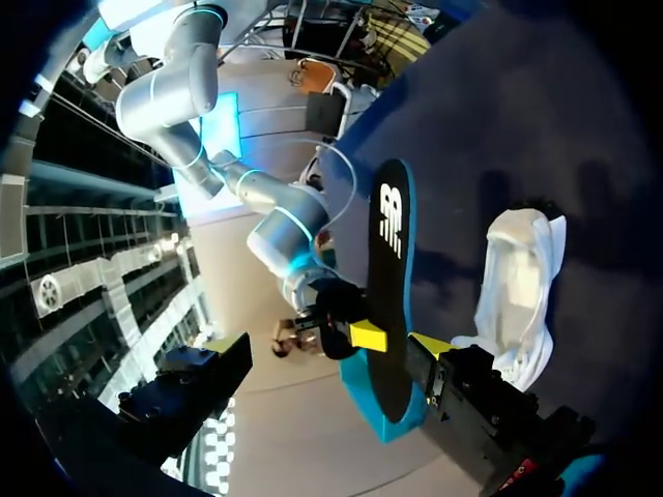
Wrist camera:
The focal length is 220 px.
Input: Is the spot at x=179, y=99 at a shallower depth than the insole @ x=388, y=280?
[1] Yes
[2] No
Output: [2]
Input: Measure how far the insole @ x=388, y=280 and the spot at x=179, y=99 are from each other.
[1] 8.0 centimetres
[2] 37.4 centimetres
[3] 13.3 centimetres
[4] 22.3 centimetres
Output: [2]
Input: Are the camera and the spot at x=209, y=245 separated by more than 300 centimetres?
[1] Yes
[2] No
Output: [2]
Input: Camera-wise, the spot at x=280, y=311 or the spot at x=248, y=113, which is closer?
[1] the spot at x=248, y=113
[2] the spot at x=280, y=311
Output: [1]
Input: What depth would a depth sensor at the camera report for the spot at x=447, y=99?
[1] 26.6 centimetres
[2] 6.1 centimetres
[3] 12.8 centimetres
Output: [1]
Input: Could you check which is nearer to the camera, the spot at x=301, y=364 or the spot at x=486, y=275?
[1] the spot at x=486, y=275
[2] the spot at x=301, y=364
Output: [1]
